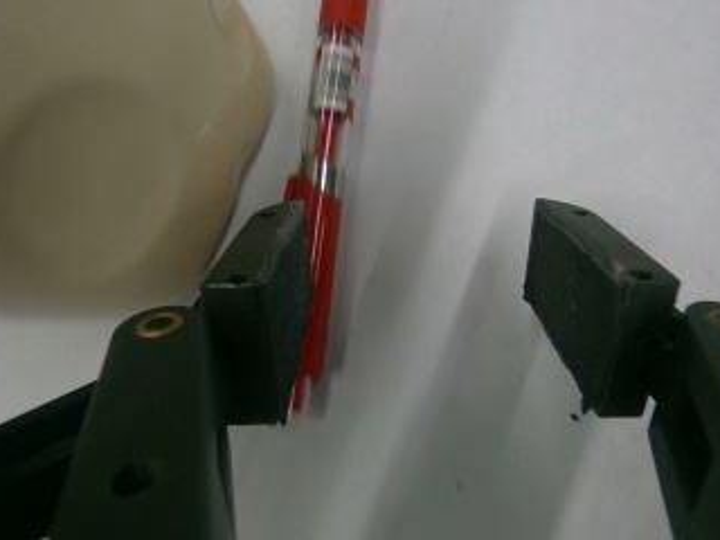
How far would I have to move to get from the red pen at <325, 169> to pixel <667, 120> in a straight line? 8.3 centimeters
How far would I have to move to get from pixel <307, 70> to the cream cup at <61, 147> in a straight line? 7.7 centimeters
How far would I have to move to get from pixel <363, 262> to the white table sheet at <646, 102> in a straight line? 8.0 centimeters
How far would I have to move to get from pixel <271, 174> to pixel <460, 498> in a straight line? 9.4 centimeters
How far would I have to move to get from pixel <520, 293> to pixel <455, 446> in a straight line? 3.9 centimeters
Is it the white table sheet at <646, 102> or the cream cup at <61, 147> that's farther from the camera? The white table sheet
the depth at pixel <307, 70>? 13.4 centimeters
